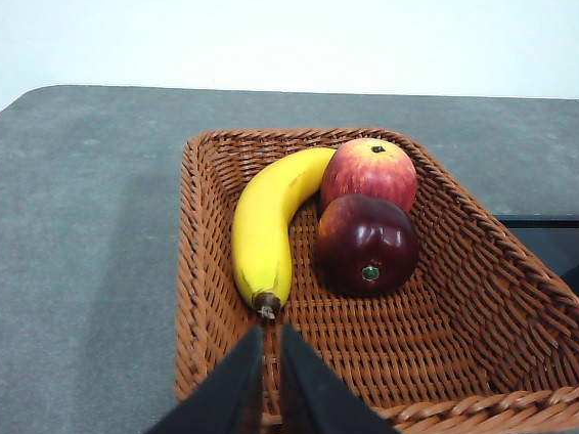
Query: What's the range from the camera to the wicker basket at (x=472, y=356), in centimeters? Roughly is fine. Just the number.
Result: 26
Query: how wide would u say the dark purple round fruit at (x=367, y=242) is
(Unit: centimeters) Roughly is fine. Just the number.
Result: 6
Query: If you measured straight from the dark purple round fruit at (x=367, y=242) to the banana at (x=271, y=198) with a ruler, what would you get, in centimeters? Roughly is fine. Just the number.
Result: 8
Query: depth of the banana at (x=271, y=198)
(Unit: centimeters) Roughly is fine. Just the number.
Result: 32
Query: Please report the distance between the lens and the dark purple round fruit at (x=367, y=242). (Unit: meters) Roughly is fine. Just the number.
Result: 0.27
